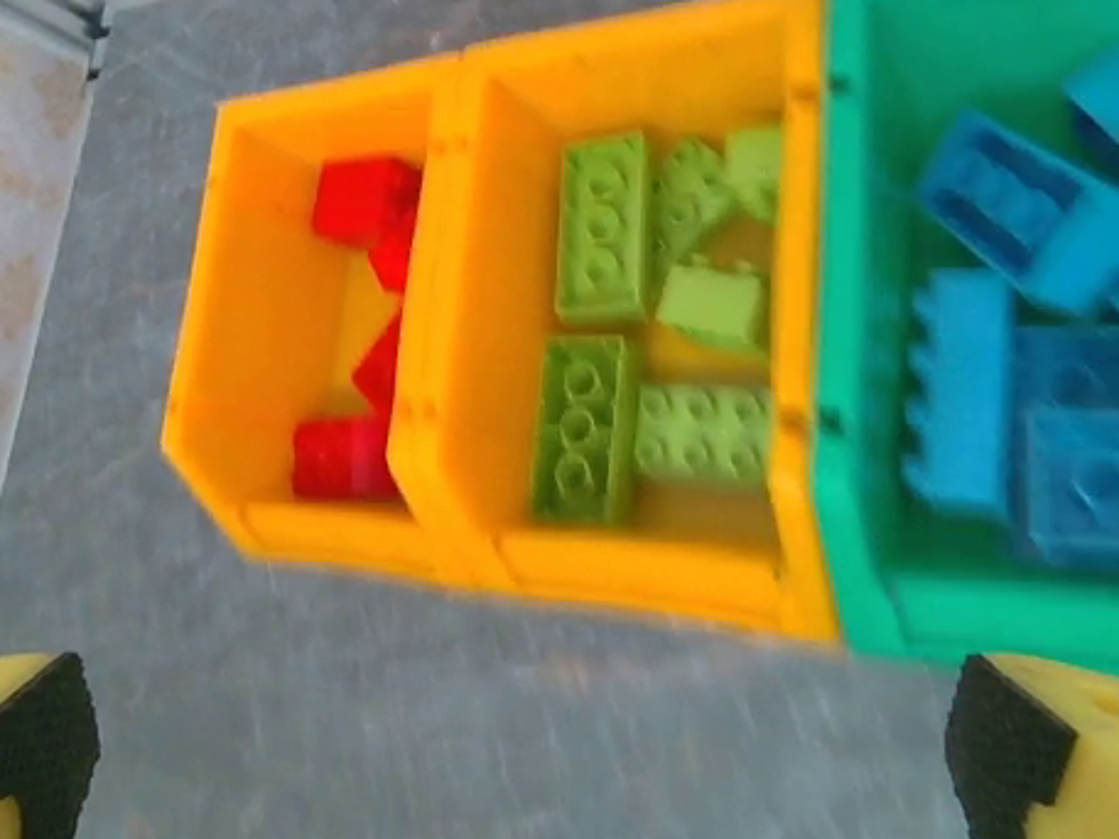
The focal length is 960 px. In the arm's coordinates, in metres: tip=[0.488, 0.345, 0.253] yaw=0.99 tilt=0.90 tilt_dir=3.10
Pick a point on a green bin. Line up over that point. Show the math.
Green bin: pixel (855, 369)
Spot straight below the gripper: (922, 648)
Offset right in the image ≈ 0.000 m
Offset up in the image ≈ 0.066 m
Image right, in the arm's axes = (cos(yaw), sin(yaw)) = (cos(0.99), sin(0.99)) = (0.549, 0.836)
Image up, in the arm's axes = (-sin(yaw), cos(yaw)) = (-0.836, 0.549)
Move = offset right × image right + offset up × image up = 0.000 × (0.549, 0.836) + 0.066 × (-0.836, 0.549) = (-0.055, 0.036) m
Goal = tip + move = (0.488, 0.345) + (-0.055, 0.036) = (0.433, 0.381) m
Length of the move = √((-0.055)² + 0.036²) = 0.066 m
Lined up already (within 0.02 m)? 0.066 ≥ 0.02, so no
